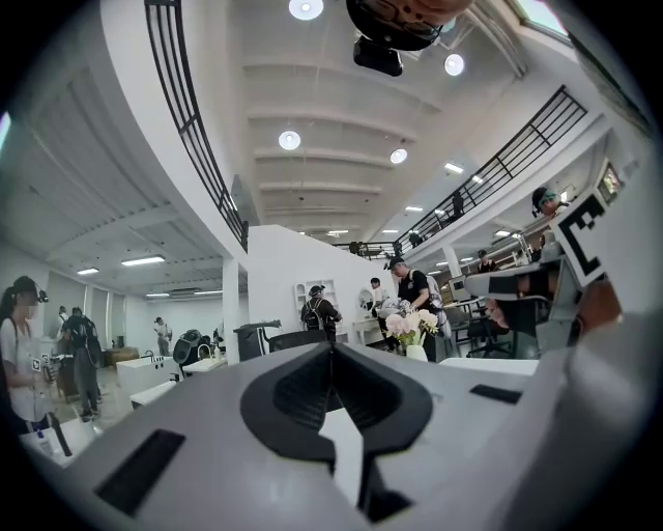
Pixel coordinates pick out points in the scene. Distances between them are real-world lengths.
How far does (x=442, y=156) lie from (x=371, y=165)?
291.7 centimetres

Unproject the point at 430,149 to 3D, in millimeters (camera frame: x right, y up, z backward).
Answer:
(3775, 4371, -4535)

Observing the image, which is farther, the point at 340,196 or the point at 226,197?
the point at 340,196

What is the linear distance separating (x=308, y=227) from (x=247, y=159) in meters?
5.500

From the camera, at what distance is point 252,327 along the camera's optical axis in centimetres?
225.4

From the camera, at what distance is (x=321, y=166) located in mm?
5751

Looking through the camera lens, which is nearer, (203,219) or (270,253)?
(203,219)

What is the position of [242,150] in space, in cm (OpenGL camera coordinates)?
(-247.5, 323.5, -350.6)

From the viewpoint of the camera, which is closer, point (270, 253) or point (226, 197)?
point (226, 197)

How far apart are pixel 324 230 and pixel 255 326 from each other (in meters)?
7.943

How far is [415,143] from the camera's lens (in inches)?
194.11

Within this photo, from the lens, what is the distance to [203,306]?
509.9cm

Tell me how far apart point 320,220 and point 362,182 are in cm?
319.0

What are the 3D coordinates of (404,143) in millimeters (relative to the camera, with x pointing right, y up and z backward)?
(2969, 4892, -5018)

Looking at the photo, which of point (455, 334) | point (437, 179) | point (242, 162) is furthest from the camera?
point (437, 179)

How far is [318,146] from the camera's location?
492.6 cm

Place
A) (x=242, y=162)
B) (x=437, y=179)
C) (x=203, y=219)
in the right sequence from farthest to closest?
(x=437, y=179)
(x=242, y=162)
(x=203, y=219)

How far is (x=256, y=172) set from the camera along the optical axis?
5.193m

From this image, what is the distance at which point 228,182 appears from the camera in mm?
3232

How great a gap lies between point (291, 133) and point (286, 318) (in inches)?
181.92

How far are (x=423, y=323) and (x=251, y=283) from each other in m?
4.056

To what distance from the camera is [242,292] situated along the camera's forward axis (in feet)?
18.151

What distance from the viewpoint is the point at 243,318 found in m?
5.253
